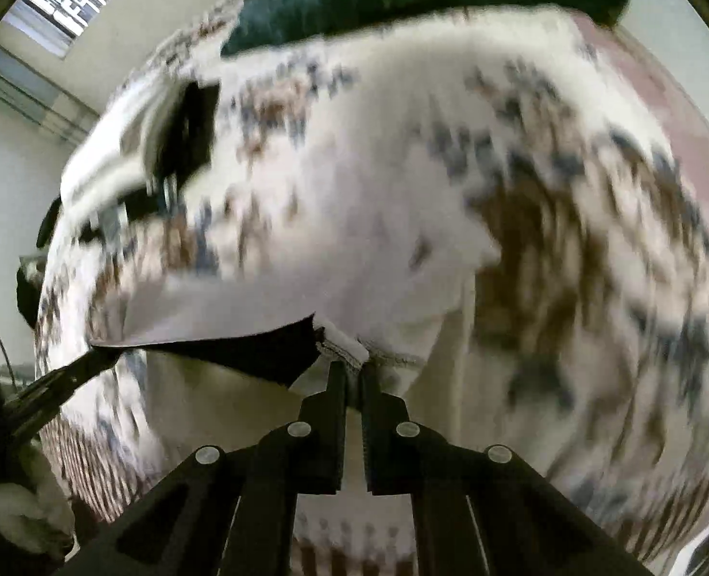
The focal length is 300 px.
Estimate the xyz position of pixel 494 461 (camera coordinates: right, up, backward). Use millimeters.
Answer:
(38, -46, -63)

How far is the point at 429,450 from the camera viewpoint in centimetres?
6.9

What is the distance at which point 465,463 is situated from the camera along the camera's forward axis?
0.210 ft

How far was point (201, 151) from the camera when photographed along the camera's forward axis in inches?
15.32

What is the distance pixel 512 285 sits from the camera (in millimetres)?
209

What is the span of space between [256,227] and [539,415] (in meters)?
0.319

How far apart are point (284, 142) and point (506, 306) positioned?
1.016ft

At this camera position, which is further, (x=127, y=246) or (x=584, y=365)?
(x=127, y=246)

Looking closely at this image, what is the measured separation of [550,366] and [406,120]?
0.912 ft

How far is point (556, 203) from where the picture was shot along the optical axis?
213 millimetres

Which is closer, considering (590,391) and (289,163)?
(590,391)

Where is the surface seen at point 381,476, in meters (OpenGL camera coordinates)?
(0.007, -0.048, -0.065)

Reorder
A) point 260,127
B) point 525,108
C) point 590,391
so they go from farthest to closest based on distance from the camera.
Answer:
point 260,127, point 525,108, point 590,391

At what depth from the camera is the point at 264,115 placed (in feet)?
1.200

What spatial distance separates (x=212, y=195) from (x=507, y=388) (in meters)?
0.394

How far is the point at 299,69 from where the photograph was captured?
14.96 inches

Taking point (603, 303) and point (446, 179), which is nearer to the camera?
point (603, 303)

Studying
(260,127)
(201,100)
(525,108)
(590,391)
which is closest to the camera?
(590,391)

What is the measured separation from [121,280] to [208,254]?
208 mm

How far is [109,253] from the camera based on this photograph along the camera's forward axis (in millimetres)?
402

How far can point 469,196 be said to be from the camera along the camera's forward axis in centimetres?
24.1

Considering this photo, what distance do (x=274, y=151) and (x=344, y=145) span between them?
0.314ft

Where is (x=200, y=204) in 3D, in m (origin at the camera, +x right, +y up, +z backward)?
(-0.208, 0.114, -0.350)
